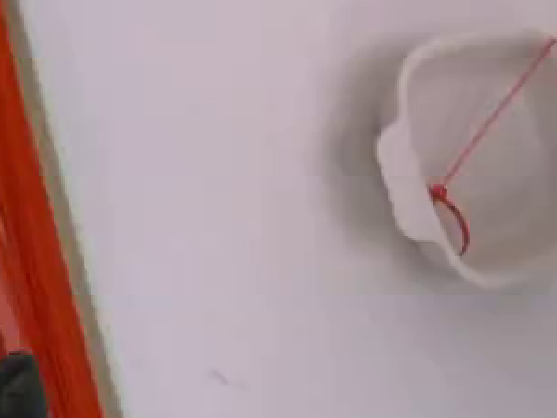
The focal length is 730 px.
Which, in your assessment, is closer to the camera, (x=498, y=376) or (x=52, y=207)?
(x=52, y=207)

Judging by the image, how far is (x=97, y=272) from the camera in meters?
0.306

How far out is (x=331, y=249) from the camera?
0.375 meters

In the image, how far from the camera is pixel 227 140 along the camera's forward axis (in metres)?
0.351

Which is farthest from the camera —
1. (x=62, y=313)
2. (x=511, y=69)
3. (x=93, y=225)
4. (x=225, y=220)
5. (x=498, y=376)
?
(x=511, y=69)

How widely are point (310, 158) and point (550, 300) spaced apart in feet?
0.690

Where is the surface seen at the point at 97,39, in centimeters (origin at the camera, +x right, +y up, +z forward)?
(-7.7, 7.3, 32.1)

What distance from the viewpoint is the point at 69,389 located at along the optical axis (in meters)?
0.283

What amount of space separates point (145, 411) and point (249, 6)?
0.198 metres

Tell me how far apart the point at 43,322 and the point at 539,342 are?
0.310 m

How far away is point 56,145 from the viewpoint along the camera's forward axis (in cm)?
30.1

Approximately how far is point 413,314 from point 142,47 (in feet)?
0.654

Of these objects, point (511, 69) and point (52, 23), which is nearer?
point (52, 23)

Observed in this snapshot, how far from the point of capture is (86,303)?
293 millimetres

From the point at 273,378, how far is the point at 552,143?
10.71 inches

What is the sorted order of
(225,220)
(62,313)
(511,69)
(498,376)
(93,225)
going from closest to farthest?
(62,313) → (93,225) → (225,220) → (498,376) → (511,69)

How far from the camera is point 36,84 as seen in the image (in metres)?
0.292

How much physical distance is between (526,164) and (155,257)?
27.9cm

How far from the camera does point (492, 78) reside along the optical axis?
1.564 ft

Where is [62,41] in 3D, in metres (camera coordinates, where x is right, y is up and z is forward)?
(-0.089, 0.070, 0.312)

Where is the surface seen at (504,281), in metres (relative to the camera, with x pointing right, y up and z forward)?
(0.123, -0.040, 0.389)

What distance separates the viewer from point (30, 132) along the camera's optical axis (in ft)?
0.947

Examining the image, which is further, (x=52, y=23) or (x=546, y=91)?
(x=546, y=91)
